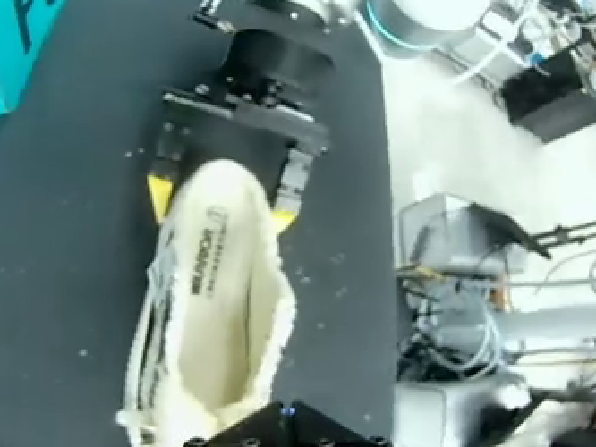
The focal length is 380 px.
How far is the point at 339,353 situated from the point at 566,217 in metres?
2.603

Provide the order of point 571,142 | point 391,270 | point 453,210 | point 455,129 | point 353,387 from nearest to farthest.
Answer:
point 353,387 < point 391,270 < point 453,210 < point 455,129 < point 571,142

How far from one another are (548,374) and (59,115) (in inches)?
89.45

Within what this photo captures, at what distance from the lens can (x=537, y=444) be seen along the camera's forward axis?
5.031 ft

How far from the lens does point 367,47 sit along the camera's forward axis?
18.94 inches

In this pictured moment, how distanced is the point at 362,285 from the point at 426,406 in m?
0.753

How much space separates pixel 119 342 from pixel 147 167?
148 mm

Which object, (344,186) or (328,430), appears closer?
(328,430)

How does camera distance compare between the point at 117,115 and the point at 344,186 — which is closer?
the point at 117,115

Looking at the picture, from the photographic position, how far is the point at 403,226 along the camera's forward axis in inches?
45.13

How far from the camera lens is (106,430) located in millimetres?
233

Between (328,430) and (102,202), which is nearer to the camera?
(328,430)

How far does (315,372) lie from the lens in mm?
323

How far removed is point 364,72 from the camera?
0.459m

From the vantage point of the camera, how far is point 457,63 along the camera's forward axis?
1.775 metres

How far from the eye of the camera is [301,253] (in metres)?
0.349

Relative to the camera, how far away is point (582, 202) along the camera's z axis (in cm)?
236.5

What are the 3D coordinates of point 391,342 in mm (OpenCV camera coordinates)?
(97, 121, 368)

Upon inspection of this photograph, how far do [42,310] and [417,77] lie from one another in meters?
1.864

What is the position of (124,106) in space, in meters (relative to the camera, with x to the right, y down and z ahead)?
(-0.156, -0.112, 0.310)

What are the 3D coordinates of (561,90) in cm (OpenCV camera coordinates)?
(139.3, -76.0, 157.5)

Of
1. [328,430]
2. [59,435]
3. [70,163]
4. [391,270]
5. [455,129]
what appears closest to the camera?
[328,430]

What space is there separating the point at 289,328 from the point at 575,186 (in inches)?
121.29
